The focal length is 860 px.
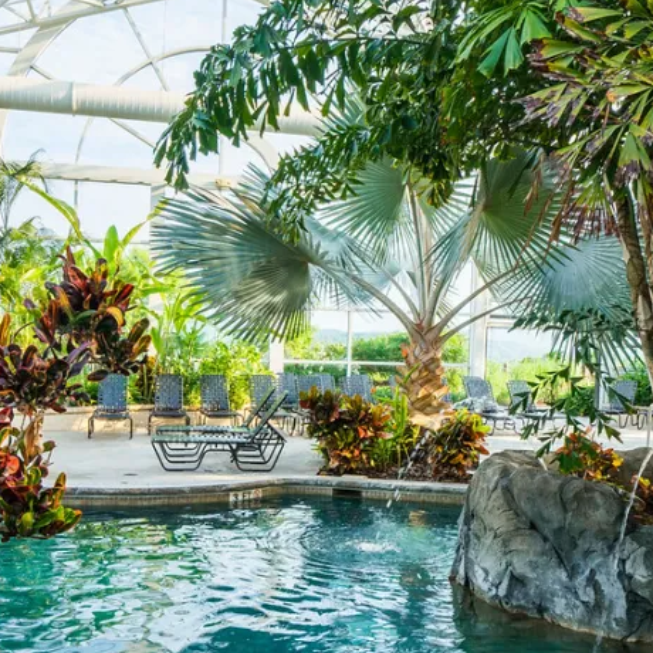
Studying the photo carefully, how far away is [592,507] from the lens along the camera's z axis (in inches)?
178

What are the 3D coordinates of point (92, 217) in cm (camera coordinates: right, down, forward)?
(-416, -192, 1561)

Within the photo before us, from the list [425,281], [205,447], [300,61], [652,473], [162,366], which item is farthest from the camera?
[162,366]

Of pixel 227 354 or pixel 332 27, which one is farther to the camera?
pixel 227 354

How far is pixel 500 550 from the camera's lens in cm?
485

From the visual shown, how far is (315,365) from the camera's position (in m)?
16.8

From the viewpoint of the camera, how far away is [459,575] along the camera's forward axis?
17.3ft

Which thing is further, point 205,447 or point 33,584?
point 205,447

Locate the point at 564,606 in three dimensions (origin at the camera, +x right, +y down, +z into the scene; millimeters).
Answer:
(1280, 1509, 4544)

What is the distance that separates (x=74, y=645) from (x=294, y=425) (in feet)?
31.9

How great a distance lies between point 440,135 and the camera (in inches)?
180

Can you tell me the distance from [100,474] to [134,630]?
4079 mm

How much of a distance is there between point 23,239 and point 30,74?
12.6 ft

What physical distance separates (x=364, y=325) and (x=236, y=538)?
10.9 metres

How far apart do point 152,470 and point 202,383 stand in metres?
4.01

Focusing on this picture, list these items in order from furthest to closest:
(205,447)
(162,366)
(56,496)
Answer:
(162,366) → (205,447) → (56,496)

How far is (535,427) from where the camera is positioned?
16.7 ft

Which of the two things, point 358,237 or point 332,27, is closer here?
point 332,27

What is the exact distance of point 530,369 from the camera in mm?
17960

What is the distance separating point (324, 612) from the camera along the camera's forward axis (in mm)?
4606

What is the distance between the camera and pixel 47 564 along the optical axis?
17.6 feet

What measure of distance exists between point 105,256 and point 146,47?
4.54m

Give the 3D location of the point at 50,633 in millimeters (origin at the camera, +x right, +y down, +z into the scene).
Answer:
(-1345, 1498, 4124)
